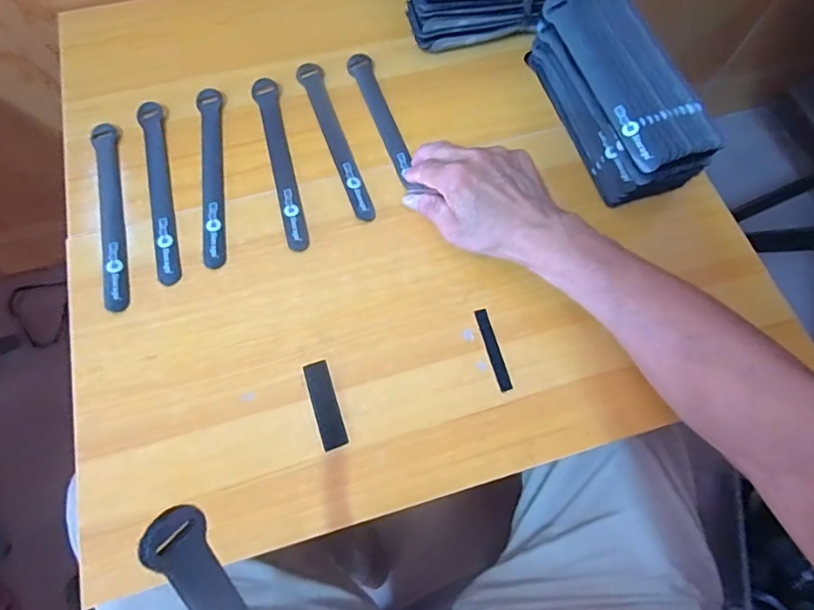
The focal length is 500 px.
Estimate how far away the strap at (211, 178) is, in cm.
47.9
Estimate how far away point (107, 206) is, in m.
0.456
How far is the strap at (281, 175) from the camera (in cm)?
48.5
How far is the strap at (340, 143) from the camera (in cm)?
49.8
